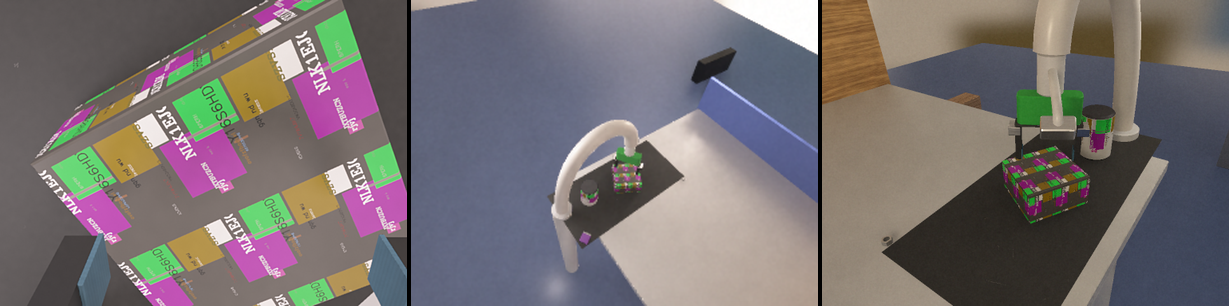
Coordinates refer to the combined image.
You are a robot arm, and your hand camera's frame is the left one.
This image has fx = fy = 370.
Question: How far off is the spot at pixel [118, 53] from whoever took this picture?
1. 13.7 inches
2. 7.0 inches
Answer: 2

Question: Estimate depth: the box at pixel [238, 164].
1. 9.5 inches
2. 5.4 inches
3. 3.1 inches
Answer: 2

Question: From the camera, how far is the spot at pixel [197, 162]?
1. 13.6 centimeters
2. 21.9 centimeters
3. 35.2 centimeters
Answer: 1

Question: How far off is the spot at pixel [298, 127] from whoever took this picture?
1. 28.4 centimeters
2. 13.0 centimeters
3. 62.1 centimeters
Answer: 2

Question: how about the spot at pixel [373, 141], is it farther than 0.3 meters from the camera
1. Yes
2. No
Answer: 2

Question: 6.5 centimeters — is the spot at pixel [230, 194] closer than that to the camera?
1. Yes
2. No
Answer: 2

